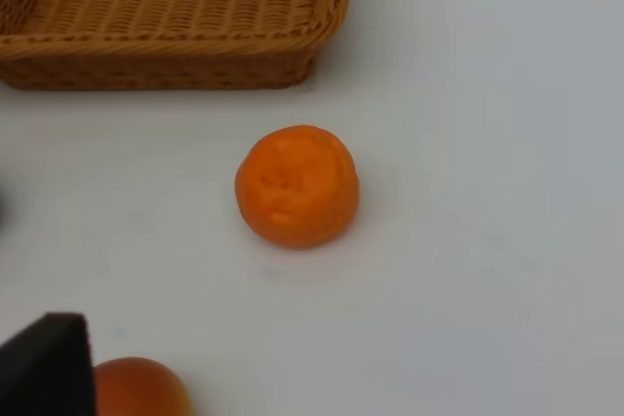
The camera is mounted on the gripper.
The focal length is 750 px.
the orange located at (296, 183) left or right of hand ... left
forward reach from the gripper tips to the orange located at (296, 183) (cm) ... 28
